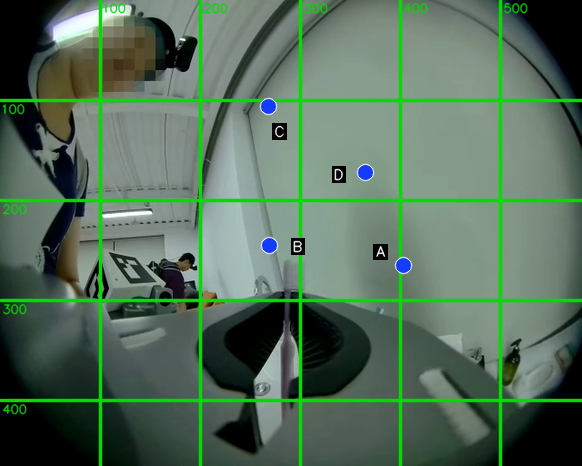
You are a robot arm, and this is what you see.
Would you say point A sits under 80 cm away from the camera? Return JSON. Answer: {"estimate": true}
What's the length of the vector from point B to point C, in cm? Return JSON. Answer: {"estimate_cm": 104.8}
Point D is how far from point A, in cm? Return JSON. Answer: {"estimate_cm": 33.3}
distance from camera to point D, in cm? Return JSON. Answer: {"estimate_cm": 42.6}
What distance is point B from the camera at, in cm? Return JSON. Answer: {"estimate_cm": 83.6}
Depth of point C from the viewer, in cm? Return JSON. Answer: {"estimate_cm": 84.1}
